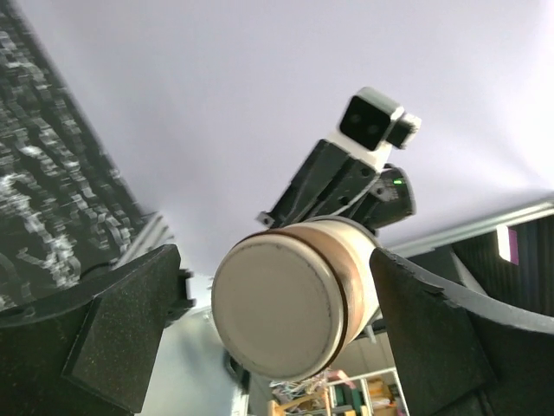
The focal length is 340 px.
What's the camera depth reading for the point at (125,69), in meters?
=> 0.679 m.
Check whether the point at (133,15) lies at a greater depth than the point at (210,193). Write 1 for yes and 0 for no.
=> 0
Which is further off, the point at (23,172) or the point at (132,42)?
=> The point at (132,42).
